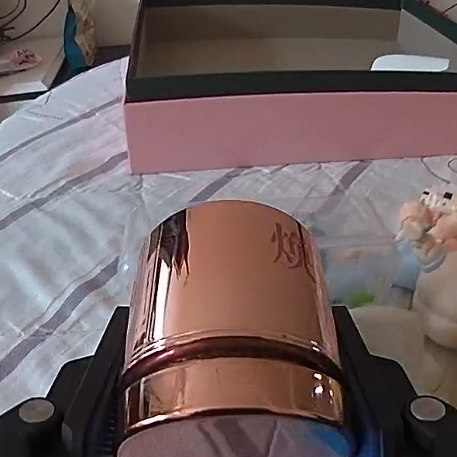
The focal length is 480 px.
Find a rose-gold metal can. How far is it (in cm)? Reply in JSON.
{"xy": [231, 380], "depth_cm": 7.5}
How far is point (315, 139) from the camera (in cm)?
28.0
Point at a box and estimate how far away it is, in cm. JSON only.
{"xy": [235, 76], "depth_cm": 25.4}
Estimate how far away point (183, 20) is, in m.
0.449
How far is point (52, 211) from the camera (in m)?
0.242
